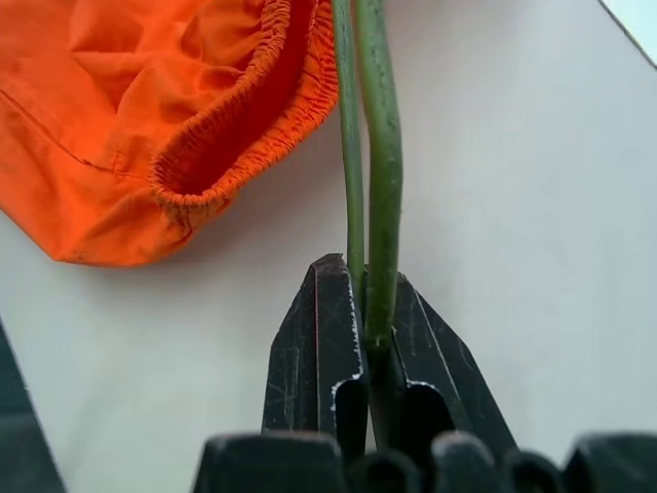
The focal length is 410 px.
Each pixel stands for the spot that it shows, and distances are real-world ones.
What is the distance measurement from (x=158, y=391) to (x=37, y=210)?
8.4cm

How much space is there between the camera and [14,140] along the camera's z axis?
0.165 metres

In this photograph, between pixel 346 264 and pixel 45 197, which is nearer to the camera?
pixel 346 264

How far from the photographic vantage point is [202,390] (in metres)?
0.156

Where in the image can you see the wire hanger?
(383, 155)

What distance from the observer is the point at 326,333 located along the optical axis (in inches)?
2.49

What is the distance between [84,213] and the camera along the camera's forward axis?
0.152 meters

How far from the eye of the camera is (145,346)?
15.8 cm

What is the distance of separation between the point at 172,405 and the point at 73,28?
0.555ft

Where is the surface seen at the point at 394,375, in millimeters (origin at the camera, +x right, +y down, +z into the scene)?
(10, 19, 61)

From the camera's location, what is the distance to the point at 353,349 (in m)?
0.061

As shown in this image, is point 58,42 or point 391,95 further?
point 58,42

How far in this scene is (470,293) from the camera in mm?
151

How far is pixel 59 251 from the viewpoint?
0.150 metres

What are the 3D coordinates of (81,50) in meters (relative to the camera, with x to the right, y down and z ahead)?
(-0.107, -0.086, 0.177)

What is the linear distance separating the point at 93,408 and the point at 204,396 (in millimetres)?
42

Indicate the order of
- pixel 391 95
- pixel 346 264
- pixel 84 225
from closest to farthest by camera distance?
1. pixel 391 95
2. pixel 346 264
3. pixel 84 225

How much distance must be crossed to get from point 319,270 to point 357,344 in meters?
0.019
